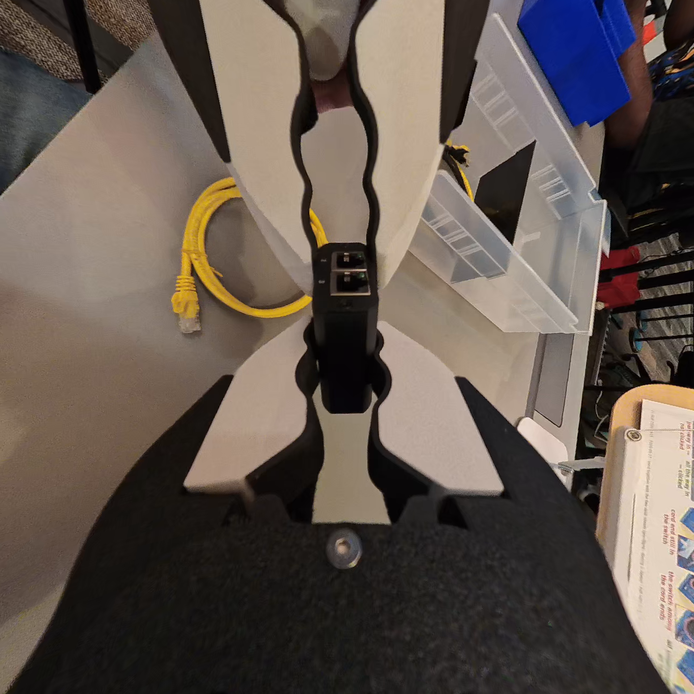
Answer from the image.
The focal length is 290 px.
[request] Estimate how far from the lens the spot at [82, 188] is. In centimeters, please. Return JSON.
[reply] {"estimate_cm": 18.8}
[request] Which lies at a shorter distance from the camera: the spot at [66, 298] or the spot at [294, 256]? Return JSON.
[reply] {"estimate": "spot at [294, 256]"}
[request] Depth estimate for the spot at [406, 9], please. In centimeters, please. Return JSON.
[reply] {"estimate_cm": 8.3}
